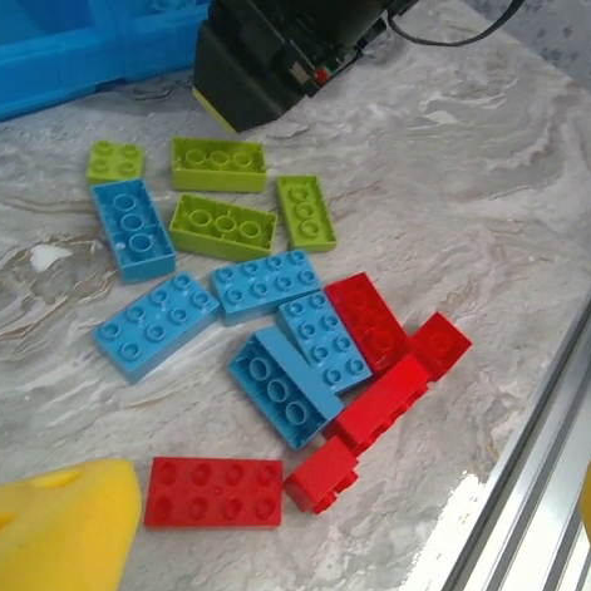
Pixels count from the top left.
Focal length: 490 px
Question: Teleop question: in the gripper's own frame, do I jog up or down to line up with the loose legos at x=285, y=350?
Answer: Down

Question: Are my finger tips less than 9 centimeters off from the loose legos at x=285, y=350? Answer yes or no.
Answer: No

